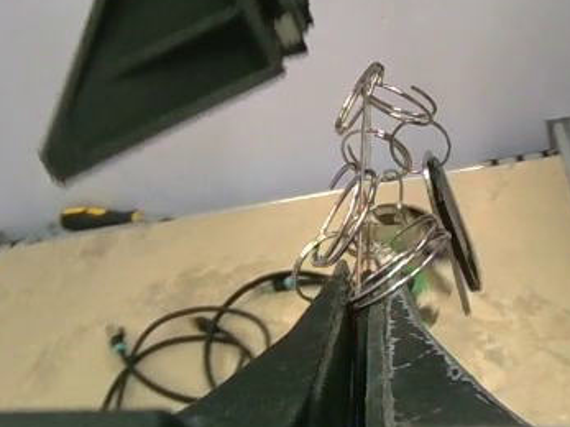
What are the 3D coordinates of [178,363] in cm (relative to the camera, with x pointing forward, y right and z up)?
(67.8, -9.3, -13.6)

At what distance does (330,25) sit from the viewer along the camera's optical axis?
76.2cm

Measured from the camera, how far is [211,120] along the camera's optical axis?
0.867 meters

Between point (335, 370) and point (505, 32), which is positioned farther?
point (505, 32)

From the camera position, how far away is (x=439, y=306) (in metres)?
0.622

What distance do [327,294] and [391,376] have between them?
4.0cm

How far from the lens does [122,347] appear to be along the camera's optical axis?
70.0cm

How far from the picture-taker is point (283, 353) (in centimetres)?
10.2

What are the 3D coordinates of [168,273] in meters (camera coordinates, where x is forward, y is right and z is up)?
(0.804, -0.122, -0.064)

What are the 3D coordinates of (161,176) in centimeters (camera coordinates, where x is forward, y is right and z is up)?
(93.3, -15.1, 4.8)

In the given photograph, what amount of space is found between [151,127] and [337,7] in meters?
0.559

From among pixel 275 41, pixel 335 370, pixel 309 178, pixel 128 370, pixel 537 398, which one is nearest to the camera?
pixel 335 370

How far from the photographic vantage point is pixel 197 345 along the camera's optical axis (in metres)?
0.688

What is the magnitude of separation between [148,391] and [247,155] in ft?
1.080

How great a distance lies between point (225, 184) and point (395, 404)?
843 mm

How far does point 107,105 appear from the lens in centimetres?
23.0

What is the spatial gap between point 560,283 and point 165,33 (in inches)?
18.79

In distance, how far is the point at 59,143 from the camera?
0.230 metres

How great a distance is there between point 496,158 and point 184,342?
0.415m

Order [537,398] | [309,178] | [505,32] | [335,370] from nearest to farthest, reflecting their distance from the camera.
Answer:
[335,370]
[537,398]
[505,32]
[309,178]

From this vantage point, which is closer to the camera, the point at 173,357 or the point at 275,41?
the point at 275,41

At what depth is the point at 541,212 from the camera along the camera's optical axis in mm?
681

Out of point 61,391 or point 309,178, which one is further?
point 309,178
